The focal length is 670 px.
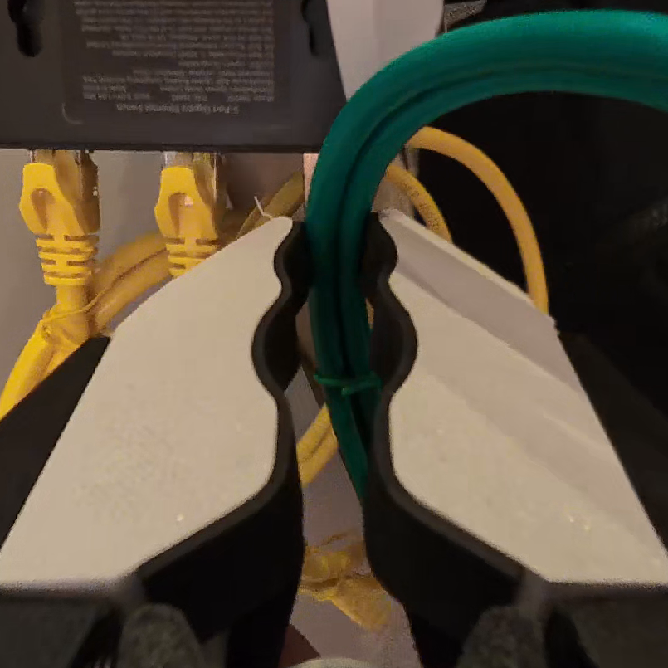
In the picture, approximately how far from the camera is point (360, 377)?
0.445 feet

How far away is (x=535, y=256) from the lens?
0.662 feet

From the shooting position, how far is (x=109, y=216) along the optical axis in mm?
320

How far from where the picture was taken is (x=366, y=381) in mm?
134

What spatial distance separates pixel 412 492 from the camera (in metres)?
0.073

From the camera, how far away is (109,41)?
0.394 ft
